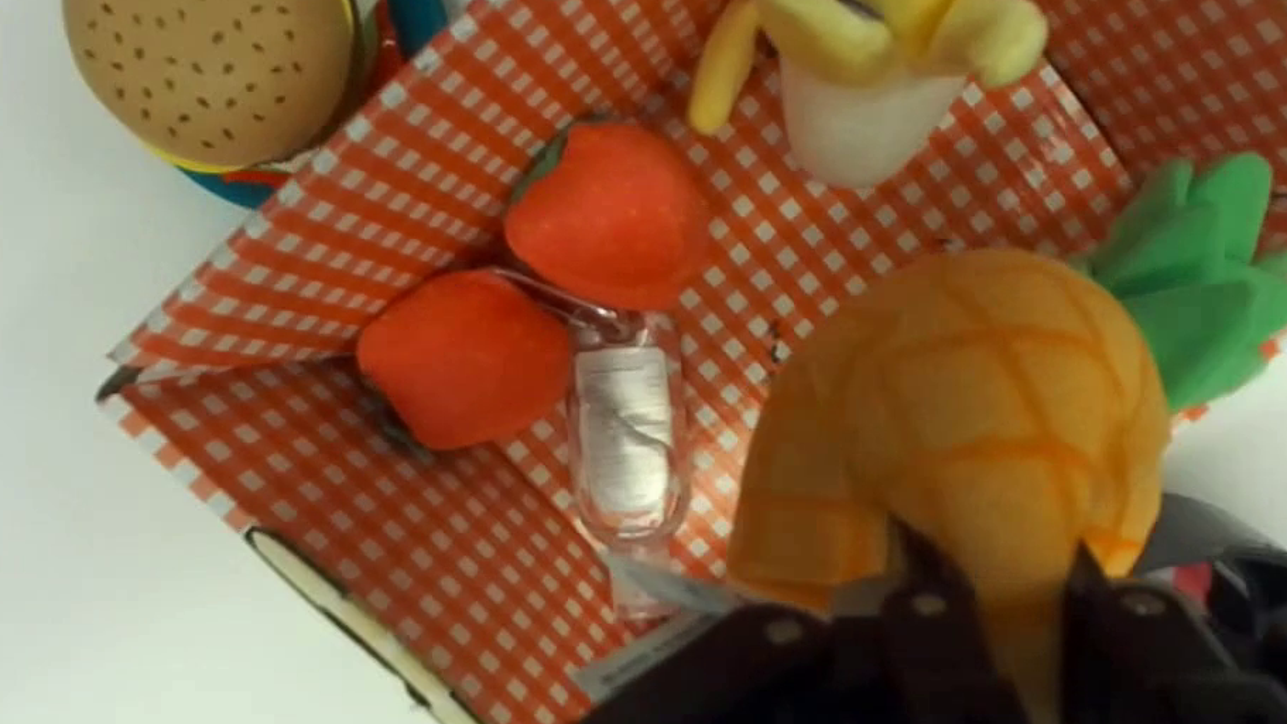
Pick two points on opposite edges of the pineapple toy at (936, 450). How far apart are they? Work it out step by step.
True size ≈ 6.5 cm
Endpoints: (777, 378), (1144, 544)
Size in the image = sqrt((1144 - 777)^2 + (544 - 378)^2) = 403 px
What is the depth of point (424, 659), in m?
0.25
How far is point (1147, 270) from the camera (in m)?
0.21
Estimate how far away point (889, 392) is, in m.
0.16
